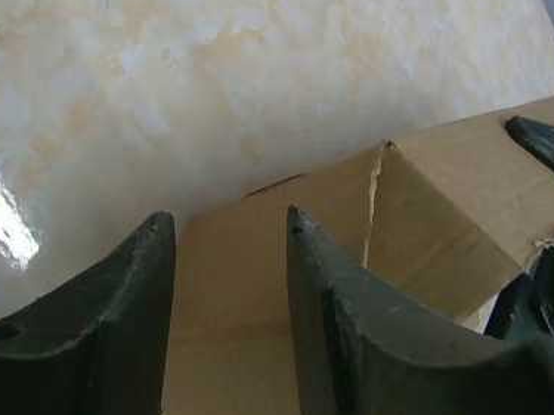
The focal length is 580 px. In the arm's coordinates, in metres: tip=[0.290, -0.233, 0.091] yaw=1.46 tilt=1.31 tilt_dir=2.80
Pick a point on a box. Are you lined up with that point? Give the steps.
Box: pixel (445, 210)
Where the gripper would land if lowered vertically: (87, 262)
Offset right in the image ≈ 0.045 m
Offset up in the image ≈ 0.004 m
Image right, in the arm's axes = (cos(yaw), sin(yaw)) = (cos(1.46), sin(1.46)) = (0.111, 0.994)
Image up, in the arm's axes = (-sin(yaw), cos(yaw)) = (-0.994, 0.111)
Move = offset right * image right + offset up * image up = 0.045 * (0.111, 0.994) + 0.004 * (-0.994, 0.111) = (0.001, 0.045) m
New position = tip + move = (0.290, -0.233) + (0.001, 0.045) = (0.291, -0.188) m
Length of the move = sqrt(0.001^2 + 0.045^2) = 0.045 m
Lined up (within 0.02 m)? 0.045 >= 0.02, so no
